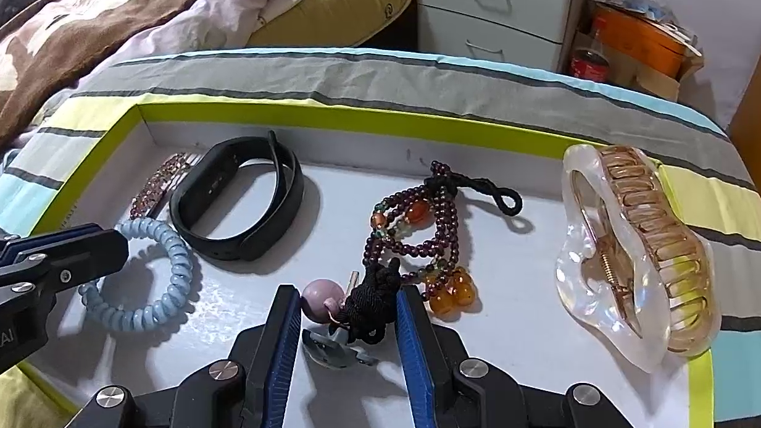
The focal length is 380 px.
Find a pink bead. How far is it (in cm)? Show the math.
Pixel: (321, 293)
Opposite edges: (308, 317), (333, 281)
Span in pixels = sqrt((333 - 308)**2 + (317 - 281)**2) = 44 px
Real span ~ 1.4 cm
Distance = focal length * real span / span in pixels = 380 * 1.4 / 44 = 12.1 cm
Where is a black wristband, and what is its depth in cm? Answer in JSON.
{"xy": [218, 168], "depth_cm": 17.1}
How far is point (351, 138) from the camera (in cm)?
17.0
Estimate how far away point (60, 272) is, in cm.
10.6
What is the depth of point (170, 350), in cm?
12.9
